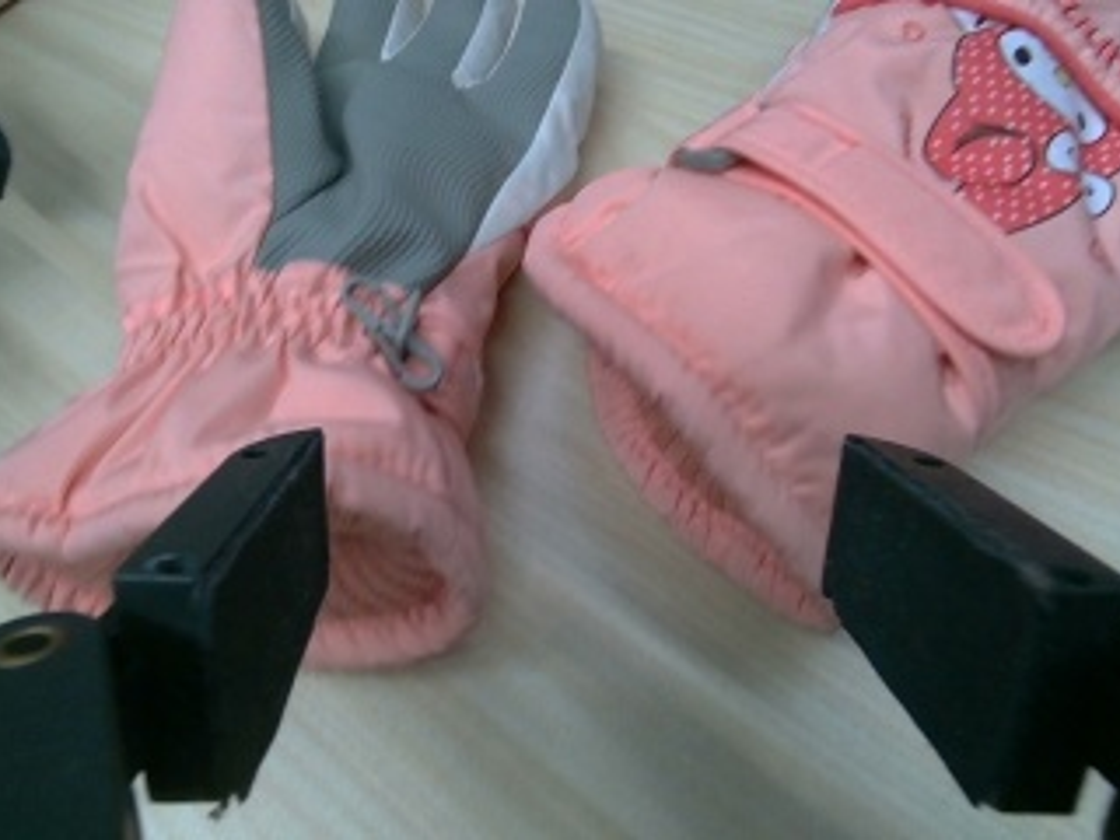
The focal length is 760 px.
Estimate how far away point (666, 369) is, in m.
0.118
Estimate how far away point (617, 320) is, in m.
0.126
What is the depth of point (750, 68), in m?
0.221
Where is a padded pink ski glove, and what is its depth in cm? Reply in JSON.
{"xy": [894, 246], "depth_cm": 12.6}
